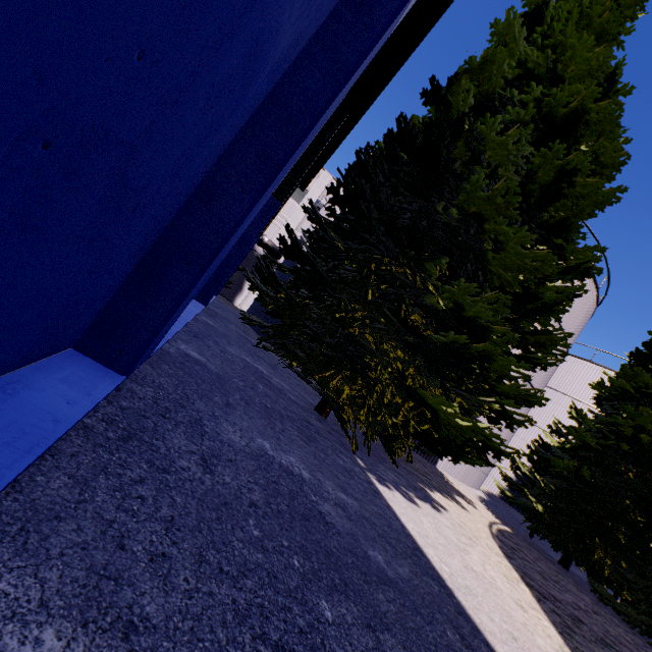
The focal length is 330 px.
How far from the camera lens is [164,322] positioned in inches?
121

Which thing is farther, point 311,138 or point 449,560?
point 449,560

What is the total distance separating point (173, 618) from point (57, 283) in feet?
5.85

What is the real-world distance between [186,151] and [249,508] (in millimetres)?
2636

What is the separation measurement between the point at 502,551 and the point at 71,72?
960 cm

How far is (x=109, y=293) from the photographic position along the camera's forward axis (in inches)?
110

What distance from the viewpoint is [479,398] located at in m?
7.87

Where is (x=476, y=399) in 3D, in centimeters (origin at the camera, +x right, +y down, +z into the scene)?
(358, 176, 777)

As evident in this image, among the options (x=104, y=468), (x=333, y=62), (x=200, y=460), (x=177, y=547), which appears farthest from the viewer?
(x=333, y=62)

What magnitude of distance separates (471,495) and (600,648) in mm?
8173

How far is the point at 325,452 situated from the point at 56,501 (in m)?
4.06

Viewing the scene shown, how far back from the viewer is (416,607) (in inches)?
108

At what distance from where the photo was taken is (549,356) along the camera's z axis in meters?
8.77

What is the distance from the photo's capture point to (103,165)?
58.3 inches

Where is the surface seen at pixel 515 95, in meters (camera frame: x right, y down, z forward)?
(4.10, -4.98, 7.03)

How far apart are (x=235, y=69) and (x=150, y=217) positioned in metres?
1.17

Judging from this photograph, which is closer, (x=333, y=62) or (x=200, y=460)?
(x=200, y=460)

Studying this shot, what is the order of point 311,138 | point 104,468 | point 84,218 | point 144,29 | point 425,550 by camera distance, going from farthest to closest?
point 425,550, point 311,138, point 104,468, point 84,218, point 144,29

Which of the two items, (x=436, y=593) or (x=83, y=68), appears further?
(x=436, y=593)

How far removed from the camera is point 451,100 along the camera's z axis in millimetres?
7277

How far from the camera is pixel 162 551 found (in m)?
1.67

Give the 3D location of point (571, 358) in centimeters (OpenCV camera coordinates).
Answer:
(1879, 246, 2500)

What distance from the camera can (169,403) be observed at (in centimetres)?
323
